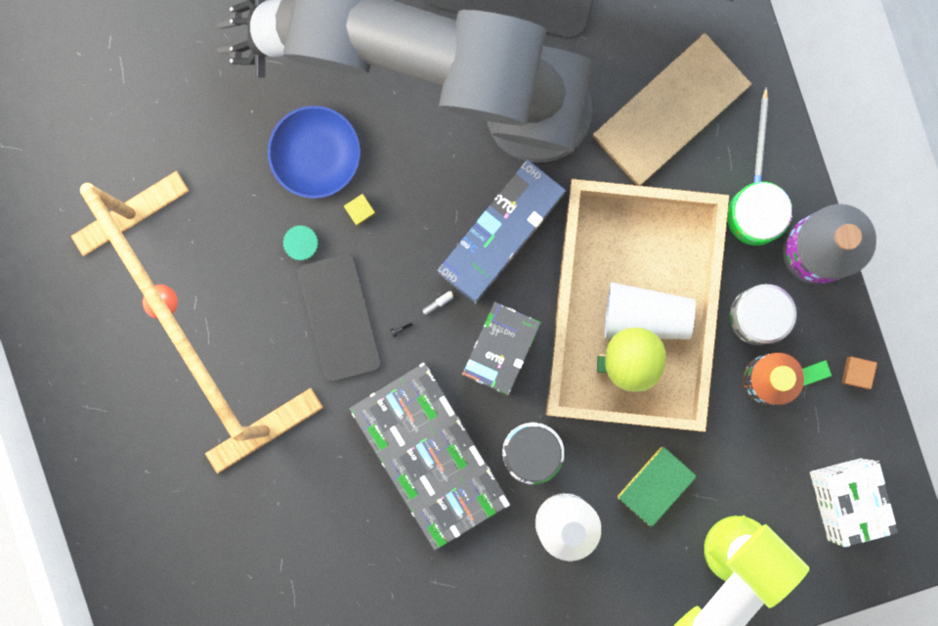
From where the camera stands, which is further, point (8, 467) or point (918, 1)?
point (918, 1)

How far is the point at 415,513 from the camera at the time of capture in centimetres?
361.1

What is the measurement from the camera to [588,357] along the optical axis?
11.962 feet

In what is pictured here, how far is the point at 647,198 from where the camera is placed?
11.818 feet

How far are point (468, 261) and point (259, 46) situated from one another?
1.254 ft

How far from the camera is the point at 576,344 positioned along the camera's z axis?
364.7cm

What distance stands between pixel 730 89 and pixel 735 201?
15.8cm

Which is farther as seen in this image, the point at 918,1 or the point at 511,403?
the point at 918,1

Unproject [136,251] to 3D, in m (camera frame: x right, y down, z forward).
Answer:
(-0.430, -0.079, 3.654)

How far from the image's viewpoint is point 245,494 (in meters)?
3.644

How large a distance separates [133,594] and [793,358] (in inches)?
35.41

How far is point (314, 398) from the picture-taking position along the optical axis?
11.928ft

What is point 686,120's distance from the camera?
11.900ft

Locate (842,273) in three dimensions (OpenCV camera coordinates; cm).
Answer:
(45.2, -4.8, 341.3)

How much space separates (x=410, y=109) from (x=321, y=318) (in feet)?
0.966

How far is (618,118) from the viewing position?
3.627 metres

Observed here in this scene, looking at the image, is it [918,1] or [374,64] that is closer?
[374,64]
